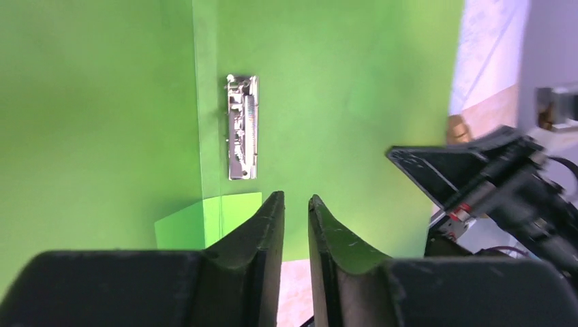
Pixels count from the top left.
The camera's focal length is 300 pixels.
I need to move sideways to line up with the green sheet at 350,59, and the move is 60 mm to the right.
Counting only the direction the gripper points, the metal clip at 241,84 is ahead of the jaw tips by 145 mm.
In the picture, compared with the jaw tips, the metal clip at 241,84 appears higher.
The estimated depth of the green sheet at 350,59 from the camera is 316 mm.
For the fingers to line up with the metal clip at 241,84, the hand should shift 48 mm to the left.
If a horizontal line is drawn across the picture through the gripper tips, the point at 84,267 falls below it.
